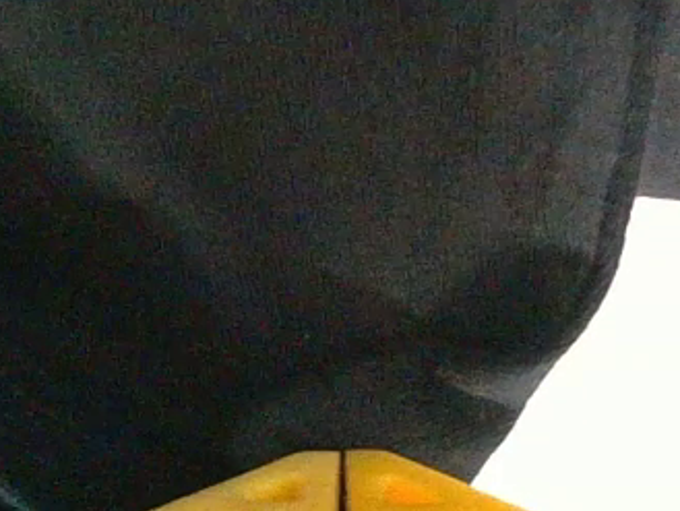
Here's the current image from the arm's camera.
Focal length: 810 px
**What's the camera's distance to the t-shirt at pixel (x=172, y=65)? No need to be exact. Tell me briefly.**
From the lens, the t-shirt at pixel (x=172, y=65) is about 10 cm away.

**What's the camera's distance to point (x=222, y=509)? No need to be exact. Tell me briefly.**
From the lens, point (x=222, y=509) is about 8 cm away.

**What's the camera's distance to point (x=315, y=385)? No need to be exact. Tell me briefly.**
From the lens, point (x=315, y=385) is about 13 cm away.

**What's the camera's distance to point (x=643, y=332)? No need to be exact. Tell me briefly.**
From the lens, point (x=643, y=332) is about 17 cm away.

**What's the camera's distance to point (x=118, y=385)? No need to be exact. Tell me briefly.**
From the lens, point (x=118, y=385) is about 13 cm away.

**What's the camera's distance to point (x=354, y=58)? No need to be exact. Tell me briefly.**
From the lens, point (x=354, y=58) is about 10 cm away.

